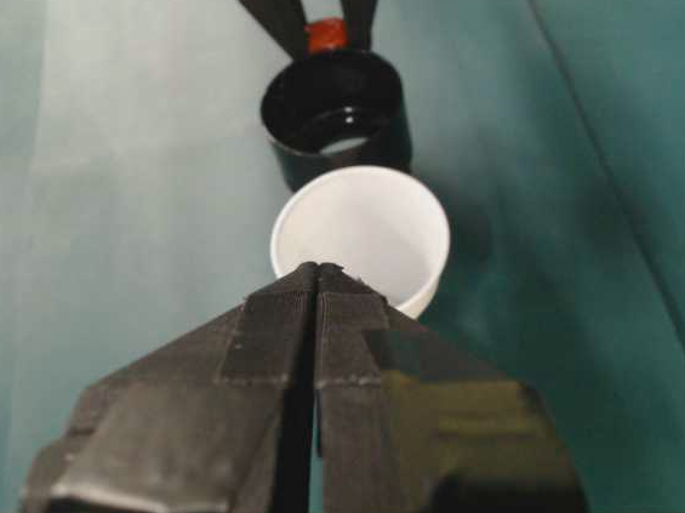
<question>In this picture, how far from the camera is point [76, 178] in centimeters? Format: JSON</question>
<answer>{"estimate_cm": 48.7}</answer>
<question>What distance is point [389, 188] from the camera at in centimeters? Format: JSON</question>
<answer>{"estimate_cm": 35.4}</answer>
<question>Point [388, 417] or point [249, 152]: which one is nearer the camera? Format: JSON</question>
<answer>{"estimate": "point [388, 417]"}</answer>
<question>Work out how far point [655, 11] is from the camera's viewpoint. In centimeters, please. Format: JSON</question>
<answer>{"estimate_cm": 48.1}</answer>
